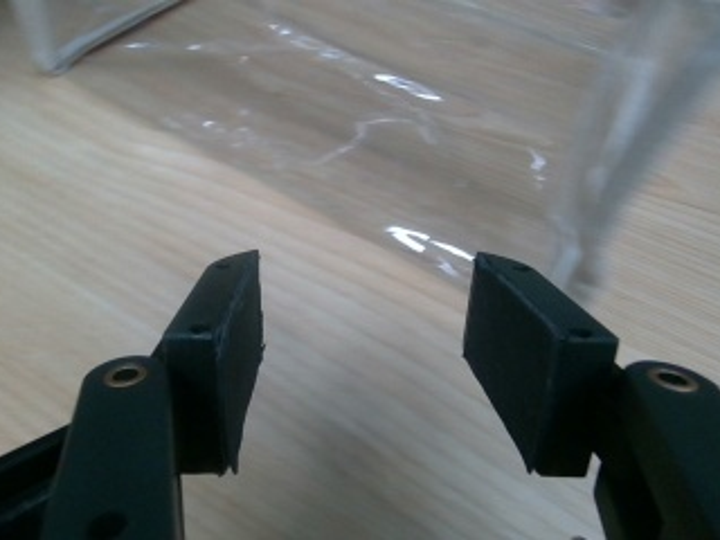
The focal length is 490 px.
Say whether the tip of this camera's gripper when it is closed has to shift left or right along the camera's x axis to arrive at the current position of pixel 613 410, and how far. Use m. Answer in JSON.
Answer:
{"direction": "right", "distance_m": 0.037}

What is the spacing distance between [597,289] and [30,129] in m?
0.230

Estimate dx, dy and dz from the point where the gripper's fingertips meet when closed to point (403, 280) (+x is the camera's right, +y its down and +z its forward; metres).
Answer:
(0.016, -0.003, 0.057)

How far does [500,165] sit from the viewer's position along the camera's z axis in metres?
0.213

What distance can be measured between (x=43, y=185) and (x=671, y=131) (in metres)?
0.277

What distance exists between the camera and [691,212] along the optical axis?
0.689ft

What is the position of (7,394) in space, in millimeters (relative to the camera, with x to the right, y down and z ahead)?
(-98, 35, 127)

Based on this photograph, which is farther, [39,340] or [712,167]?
[712,167]

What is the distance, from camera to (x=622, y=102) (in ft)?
0.829

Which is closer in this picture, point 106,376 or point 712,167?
point 106,376

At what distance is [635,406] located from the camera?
0.219 ft

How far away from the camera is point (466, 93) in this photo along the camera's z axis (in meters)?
0.244

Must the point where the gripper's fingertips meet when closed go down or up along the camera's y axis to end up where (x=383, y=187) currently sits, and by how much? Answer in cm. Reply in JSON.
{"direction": "up", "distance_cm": 3.9}

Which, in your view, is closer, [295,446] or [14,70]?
[295,446]

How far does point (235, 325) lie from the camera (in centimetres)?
7.8

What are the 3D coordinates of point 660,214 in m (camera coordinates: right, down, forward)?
(0.120, -0.022, 0.207)

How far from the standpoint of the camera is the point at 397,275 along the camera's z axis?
0.559ft

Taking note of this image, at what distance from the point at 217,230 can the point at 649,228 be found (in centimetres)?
16.7

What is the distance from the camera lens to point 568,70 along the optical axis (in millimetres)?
267

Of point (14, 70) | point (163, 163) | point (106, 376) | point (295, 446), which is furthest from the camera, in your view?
point (14, 70)

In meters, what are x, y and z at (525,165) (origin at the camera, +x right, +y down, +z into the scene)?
(0.070, -0.045, 0.216)

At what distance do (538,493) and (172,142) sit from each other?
0.589 ft

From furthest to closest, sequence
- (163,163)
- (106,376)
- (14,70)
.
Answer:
(14,70), (163,163), (106,376)

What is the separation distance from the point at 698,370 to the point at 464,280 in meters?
0.077

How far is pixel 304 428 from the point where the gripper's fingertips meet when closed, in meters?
0.045

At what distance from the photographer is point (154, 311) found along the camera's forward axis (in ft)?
0.488

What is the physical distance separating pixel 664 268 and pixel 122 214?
0.653 ft
